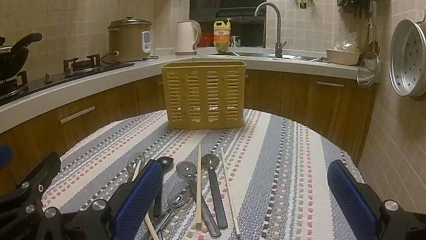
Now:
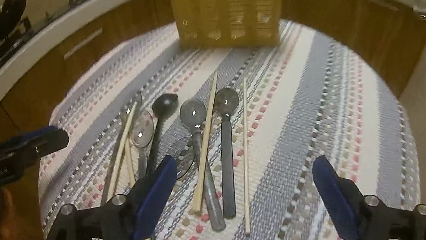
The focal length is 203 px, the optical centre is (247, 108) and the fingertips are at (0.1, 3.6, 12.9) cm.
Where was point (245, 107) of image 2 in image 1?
[224, 165]
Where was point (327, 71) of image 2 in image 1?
[281, 138]
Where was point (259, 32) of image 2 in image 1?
[229, 117]
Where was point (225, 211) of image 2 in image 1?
[219, 225]
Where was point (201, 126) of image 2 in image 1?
[193, 176]
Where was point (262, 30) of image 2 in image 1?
[231, 115]
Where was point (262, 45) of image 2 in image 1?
[231, 127]
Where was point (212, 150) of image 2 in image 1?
[204, 190]
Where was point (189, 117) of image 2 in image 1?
[183, 171]
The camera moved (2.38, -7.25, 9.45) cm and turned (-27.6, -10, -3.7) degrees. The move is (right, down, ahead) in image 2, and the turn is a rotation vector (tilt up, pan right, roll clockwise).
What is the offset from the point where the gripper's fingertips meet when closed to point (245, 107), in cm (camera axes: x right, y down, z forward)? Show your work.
In image 1: (224, 165)
Lens distortion: small
With the camera's turn undone = (224, 165) rotated by (27.6, 10, 3.7) degrees = (260, 65)
Disparity in y = 65 − 107 = -42 px
Pixels from centre = 65 − 108 = -43 px
Depth = (focal length × move down − pixels from centre × move ahead) ÷ disparity = (203 × (-7.25) − (-43) × 9.45) ÷ (-42) = (-1471.75 − (-406.35)) ÷ (-42) = -1065.4 ÷ (-42) = 25.4 cm
Right of the camera = (x − centre x) × depth ÷ focal length = (245 − 247) × 25.4 ÷ 203 = -0.3 cm
Down from the camera = (y − centre y) × depth ÷ focal length = (107 − 108) × 25.4 ÷ 203 = -0.1 cm
From the fingertips = (right, down, depth) − fingertips = (-0.3, -0.1, 25.4) − (0.1, 3.6, 12.9) = (-0.4, -3.7, 12.5) cm
Between the fingers? no
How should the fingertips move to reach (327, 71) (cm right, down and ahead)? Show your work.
In image 1: (281, 138)
Lens distortion: too large to triangulate
Depth ≈ 30.5 cm
Right of the camera ≈ 12.8 cm
Down from the camera ≈ -6.0 cm
From the fingertips = (right, down, depth) − fingertips = (12.8, -6.0, 30.5) − (0.1, 3.6, 12.9) = (12.7, -9.6, 17.6) cm
Between the fingers? no
